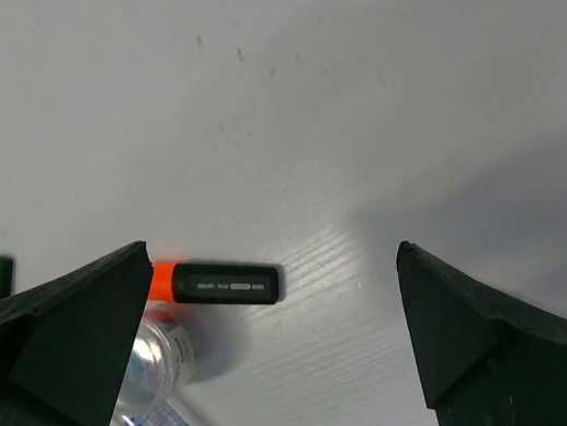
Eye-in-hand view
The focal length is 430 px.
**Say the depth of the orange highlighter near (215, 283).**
Approx. 28.1 cm.

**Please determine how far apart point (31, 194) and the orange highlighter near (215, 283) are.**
Approx. 20.9 cm.

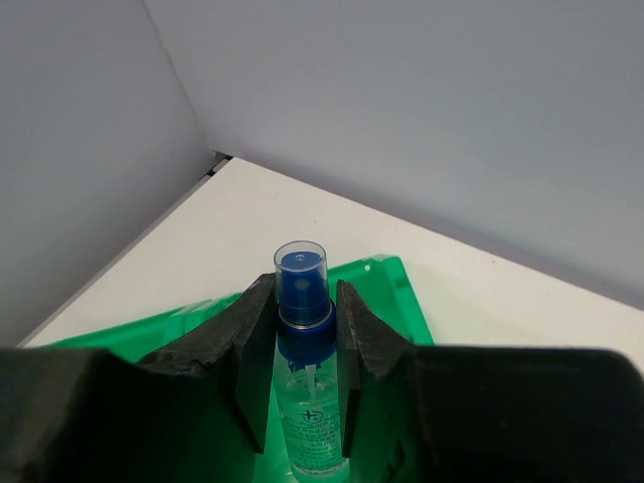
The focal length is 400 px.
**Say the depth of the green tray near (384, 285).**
Approx. 22.4 cm.

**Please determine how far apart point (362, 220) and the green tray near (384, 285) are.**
Approx. 12.8 cm.

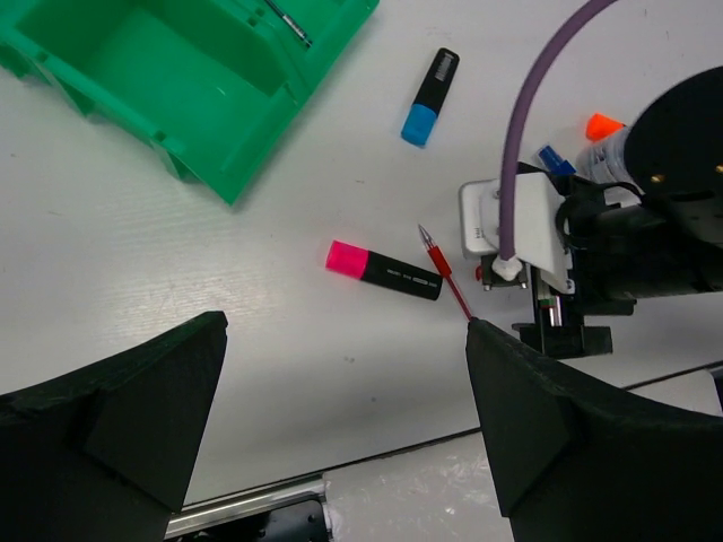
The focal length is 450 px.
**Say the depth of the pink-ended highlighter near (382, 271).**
Approx. 38.4 cm.

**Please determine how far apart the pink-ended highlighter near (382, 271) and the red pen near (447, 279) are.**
Approx. 6.6 cm.

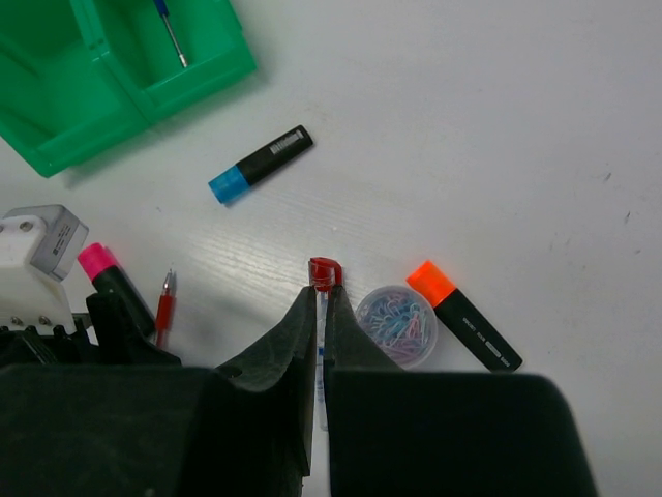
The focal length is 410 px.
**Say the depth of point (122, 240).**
Approx. 39.6 cm.

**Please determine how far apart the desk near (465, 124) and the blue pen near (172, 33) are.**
Approx. 31.5 cm.

